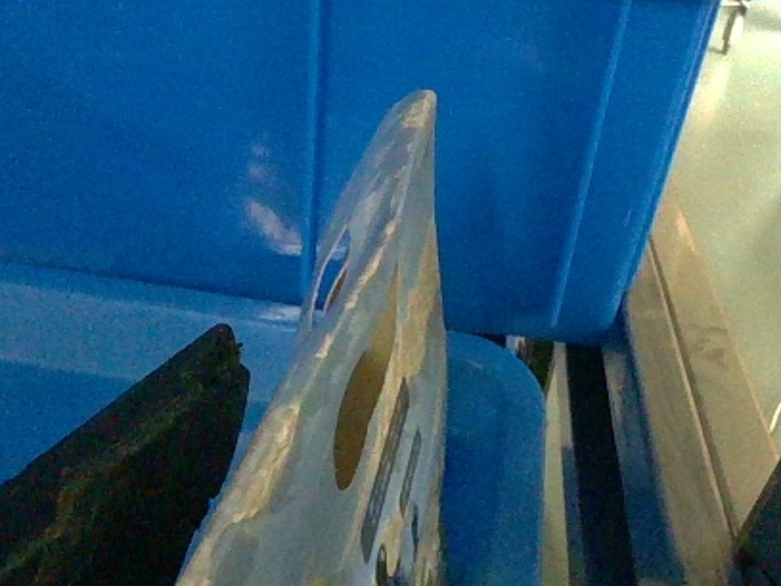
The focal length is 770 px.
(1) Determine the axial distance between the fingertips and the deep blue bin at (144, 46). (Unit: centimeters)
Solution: 16.3
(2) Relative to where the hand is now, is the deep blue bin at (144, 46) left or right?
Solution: left
